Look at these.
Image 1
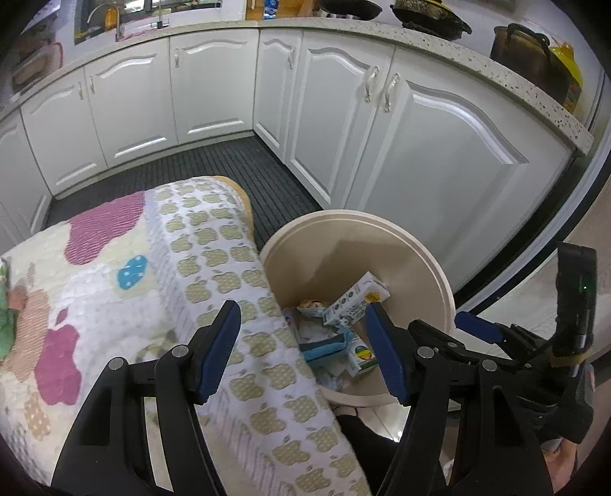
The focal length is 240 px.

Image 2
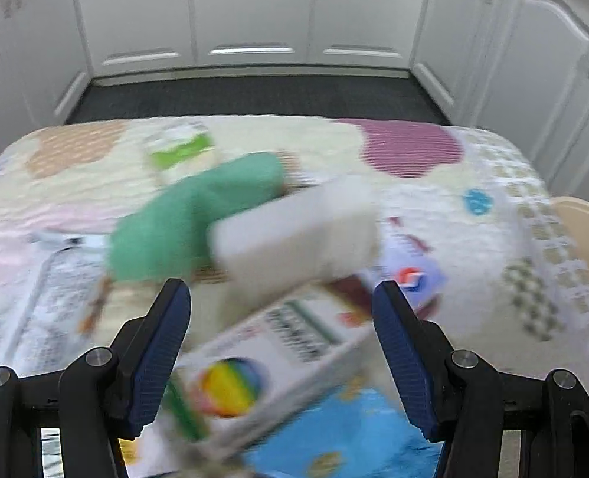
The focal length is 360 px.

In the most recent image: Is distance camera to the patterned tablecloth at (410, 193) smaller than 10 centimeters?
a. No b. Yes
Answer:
a.
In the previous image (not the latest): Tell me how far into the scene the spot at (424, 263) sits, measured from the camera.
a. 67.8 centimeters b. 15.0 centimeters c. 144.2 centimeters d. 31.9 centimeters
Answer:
d.
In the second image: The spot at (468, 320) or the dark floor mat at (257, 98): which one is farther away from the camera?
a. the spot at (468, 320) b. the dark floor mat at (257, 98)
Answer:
b.
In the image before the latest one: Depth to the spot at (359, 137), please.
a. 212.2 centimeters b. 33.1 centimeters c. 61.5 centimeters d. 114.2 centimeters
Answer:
c.
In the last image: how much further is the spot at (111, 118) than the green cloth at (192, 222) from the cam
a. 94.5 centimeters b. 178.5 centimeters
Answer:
a.
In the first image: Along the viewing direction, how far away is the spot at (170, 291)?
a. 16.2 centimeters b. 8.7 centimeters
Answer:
a.
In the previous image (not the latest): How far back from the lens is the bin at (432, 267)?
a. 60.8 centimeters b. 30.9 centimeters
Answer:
b.
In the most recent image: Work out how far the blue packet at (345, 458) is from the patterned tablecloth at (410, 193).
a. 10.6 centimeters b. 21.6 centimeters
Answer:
b.
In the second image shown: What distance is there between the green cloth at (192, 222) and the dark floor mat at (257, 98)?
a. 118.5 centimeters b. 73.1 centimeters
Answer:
a.
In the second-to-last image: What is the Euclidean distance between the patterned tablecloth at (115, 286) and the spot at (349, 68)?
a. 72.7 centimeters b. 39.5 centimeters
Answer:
a.
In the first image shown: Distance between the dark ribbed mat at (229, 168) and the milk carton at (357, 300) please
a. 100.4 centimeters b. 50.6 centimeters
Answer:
a.
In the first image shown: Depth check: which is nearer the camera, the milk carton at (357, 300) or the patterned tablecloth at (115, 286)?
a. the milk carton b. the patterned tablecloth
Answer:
b.
